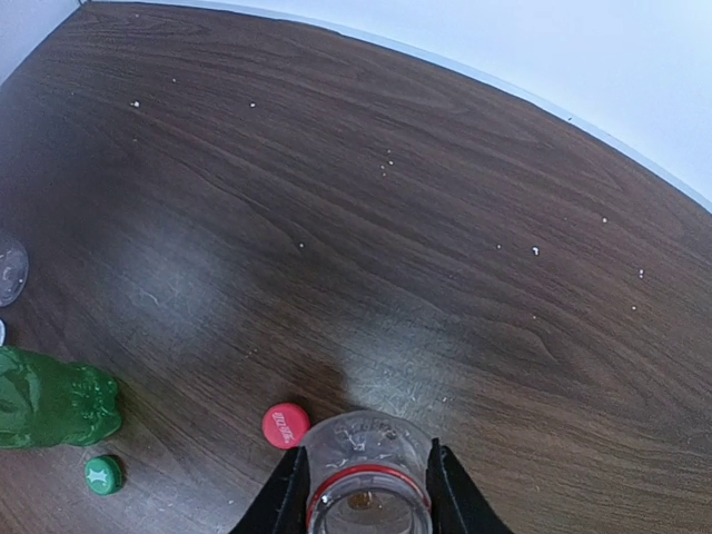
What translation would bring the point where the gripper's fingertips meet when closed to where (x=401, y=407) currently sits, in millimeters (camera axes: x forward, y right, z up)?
(146, 25, -40)

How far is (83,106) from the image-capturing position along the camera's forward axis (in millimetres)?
331

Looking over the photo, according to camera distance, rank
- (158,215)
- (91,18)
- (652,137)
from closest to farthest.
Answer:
(158,215) → (652,137) → (91,18)

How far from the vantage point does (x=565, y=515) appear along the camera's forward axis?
209 millimetres

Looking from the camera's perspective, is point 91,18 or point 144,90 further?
point 91,18

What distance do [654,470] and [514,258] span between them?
226 mm

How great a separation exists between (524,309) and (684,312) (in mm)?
184

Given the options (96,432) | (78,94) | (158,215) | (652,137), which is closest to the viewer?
(96,432)

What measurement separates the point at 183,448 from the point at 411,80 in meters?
0.372

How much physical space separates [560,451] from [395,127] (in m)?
0.294

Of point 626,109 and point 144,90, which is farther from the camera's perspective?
point 144,90

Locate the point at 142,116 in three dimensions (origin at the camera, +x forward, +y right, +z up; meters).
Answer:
(0.321, -0.223, 0.152)

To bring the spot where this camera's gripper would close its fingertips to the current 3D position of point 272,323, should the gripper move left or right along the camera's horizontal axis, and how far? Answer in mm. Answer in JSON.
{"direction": "left", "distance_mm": 64}

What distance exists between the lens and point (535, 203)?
0.963 feet

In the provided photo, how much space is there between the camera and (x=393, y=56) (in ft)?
1.149

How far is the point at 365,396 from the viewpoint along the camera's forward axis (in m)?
0.240

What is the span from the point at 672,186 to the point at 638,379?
0.226m

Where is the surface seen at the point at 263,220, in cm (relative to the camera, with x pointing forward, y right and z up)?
(28.2, -7.5, 3.4)

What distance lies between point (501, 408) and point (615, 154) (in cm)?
28.5

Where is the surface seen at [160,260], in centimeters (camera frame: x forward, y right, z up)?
(26.9, -15.8, 0.3)

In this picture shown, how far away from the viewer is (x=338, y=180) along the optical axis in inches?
11.61

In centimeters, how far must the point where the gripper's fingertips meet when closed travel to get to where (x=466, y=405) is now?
16.8

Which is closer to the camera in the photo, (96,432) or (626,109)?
(96,432)

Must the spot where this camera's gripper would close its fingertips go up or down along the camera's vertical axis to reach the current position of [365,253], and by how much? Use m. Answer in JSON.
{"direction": "up", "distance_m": 0.063}

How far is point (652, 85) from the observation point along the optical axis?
0.853ft

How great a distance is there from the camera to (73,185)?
293 millimetres

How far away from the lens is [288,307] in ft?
0.851
